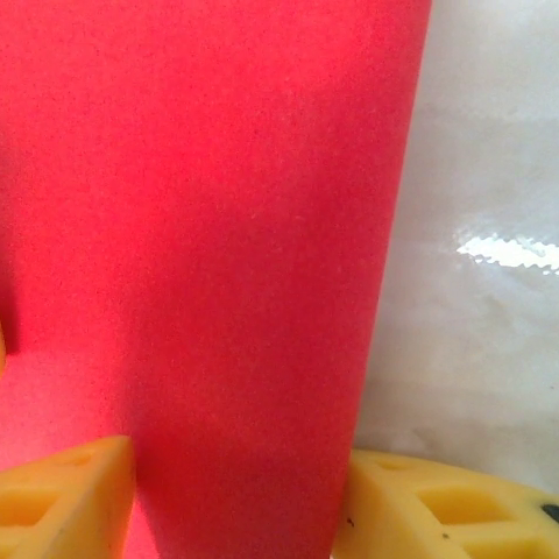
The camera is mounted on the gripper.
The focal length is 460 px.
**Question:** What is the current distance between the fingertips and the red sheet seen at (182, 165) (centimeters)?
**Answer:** About 5.9 cm.

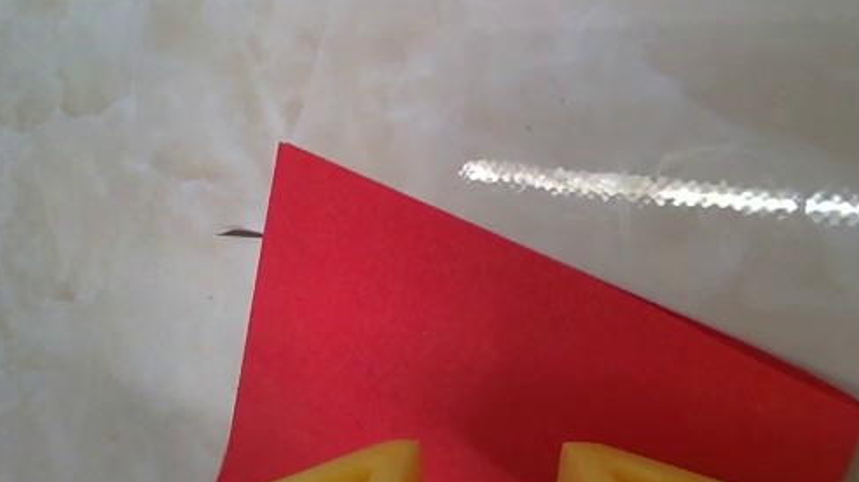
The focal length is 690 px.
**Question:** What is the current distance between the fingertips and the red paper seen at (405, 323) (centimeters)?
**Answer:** About 2.7 cm.

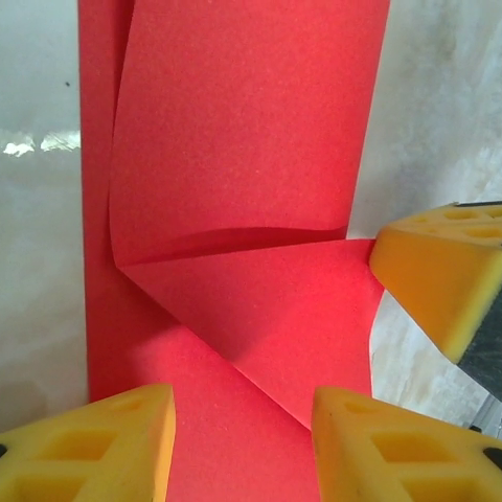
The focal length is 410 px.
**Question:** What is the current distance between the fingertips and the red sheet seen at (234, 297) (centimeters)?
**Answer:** About 2.9 cm.

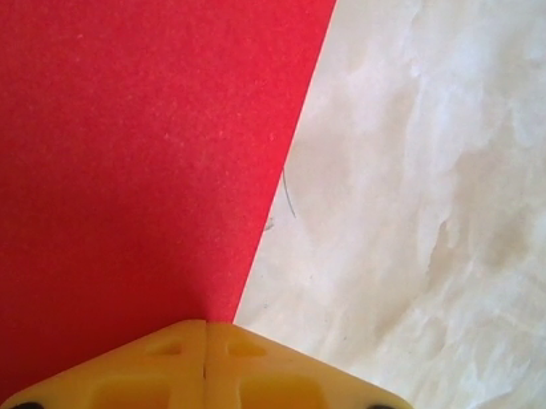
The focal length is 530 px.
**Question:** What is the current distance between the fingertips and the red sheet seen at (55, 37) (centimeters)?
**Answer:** About 6.0 cm.

